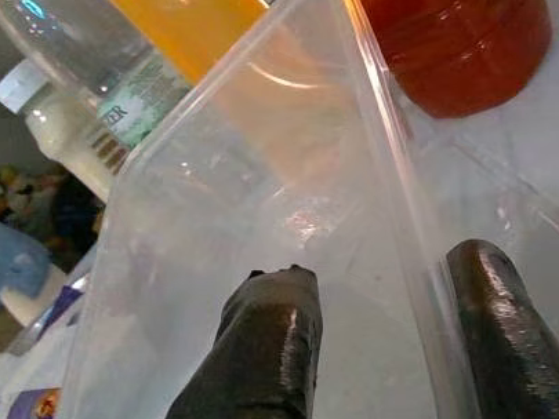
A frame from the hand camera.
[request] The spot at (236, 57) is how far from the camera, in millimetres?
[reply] I'd say 221 millimetres.
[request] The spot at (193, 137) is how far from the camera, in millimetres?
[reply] I'd say 229 millimetres.
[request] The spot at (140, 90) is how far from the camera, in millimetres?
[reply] I'd say 285 millimetres.
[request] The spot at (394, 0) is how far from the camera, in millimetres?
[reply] I'd say 185 millimetres.
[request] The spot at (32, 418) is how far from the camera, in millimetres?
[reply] I'd say 224 millimetres.
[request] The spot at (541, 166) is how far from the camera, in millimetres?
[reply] I'd say 163 millimetres.
